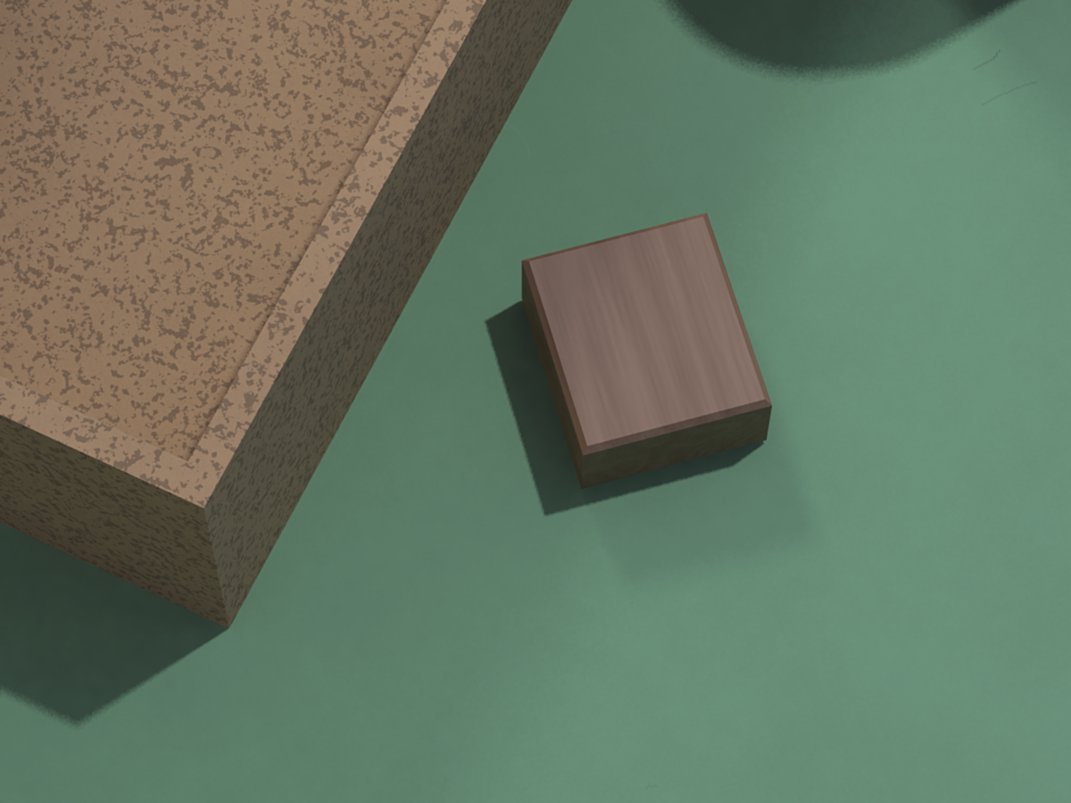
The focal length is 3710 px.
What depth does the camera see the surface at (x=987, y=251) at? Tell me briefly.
The surface at (x=987, y=251) appears at a camera distance of 87.7 centimeters.
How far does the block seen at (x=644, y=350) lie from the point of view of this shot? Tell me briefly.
The distance between the lens and the block seen at (x=644, y=350) is 84.1 centimeters.
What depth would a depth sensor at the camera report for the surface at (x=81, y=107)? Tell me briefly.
The z-distance from the camera to the surface at (x=81, y=107) is 88.7 centimeters.
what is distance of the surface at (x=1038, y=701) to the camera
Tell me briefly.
The surface at (x=1038, y=701) is at a depth of 83.3 centimeters.
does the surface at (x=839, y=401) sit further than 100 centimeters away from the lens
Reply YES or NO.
NO
